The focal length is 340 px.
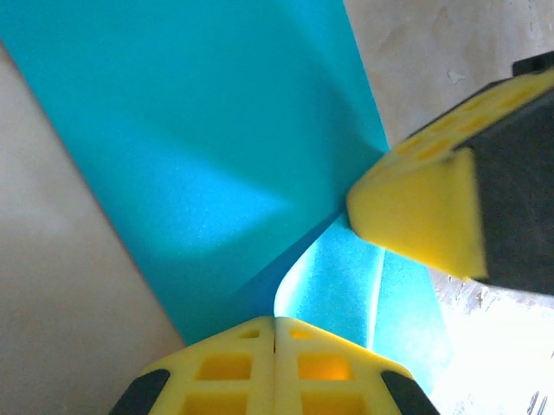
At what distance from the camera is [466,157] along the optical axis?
0.252 ft

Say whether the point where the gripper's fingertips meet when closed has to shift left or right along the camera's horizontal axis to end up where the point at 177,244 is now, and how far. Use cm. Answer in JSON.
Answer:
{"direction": "left", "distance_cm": 2.3}

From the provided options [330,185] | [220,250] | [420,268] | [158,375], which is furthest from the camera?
[420,268]

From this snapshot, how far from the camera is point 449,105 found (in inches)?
6.17

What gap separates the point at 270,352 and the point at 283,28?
0.09m

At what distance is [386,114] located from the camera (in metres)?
0.13

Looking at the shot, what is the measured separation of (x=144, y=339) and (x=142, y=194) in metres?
0.03

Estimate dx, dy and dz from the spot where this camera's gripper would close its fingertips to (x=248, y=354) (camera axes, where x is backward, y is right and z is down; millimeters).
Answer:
(23, -6, -4)

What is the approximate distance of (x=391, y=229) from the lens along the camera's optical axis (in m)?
0.10

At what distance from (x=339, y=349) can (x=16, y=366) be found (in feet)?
0.21

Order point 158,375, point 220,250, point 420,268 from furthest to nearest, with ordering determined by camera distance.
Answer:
1. point 420,268
2. point 220,250
3. point 158,375

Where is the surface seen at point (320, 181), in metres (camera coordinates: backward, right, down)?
(-0.108, 0.016, -0.009)

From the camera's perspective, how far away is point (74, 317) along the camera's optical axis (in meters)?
0.07

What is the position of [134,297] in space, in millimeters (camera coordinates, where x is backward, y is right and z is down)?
(-75, -30, 19)

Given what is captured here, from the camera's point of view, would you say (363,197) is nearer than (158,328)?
No

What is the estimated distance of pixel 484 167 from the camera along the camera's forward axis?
3.02 inches

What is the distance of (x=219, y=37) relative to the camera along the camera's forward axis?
0.09 m

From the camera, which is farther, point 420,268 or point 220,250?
point 420,268

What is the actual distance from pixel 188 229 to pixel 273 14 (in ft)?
0.22

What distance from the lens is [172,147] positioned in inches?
3.16

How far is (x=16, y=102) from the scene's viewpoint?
0.205 feet

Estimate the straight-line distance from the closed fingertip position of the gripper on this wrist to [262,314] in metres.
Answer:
0.006

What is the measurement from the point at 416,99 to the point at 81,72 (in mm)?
124

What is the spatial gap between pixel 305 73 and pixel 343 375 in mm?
84

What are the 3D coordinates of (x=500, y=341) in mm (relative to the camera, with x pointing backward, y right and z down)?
(-193, 131, 75)

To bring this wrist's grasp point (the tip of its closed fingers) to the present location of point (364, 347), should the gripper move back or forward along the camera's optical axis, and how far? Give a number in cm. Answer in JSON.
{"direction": "forward", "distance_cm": 2.7}
